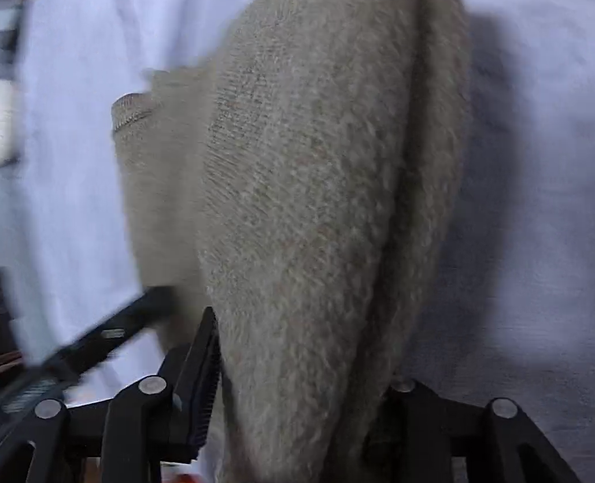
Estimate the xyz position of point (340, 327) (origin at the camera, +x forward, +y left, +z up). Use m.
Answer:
(0.077, -0.010, -0.019)

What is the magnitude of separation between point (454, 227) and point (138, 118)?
0.604 feet

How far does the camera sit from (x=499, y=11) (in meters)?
0.094

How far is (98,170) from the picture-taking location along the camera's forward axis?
387 mm

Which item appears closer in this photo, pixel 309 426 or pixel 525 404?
pixel 309 426

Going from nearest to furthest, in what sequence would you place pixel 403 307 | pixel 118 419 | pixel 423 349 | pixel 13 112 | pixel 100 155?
pixel 118 419, pixel 403 307, pixel 423 349, pixel 100 155, pixel 13 112

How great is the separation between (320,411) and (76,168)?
0.532 m

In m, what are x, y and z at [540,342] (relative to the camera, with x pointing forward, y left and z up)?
(0.110, -0.094, -0.040)

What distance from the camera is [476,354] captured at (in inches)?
5.02

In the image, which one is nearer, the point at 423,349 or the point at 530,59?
the point at 530,59

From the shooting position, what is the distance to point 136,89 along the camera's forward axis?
11.14 inches

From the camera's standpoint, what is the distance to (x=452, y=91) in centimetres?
7.5

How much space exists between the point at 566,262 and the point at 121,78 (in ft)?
1.276

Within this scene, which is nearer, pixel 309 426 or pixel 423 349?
pixel 309 426

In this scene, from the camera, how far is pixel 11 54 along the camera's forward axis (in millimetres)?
1008

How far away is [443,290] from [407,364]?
3.9 cm

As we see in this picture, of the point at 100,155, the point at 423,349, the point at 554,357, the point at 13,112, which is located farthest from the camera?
the point at 13,112

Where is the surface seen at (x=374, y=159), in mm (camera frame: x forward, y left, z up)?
(76, -17, 18)

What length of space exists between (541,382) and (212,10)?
276mm

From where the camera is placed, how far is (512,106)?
0.339ft

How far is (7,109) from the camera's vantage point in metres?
0.945

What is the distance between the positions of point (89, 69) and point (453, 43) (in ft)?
1.553

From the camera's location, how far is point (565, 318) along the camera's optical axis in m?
0.103
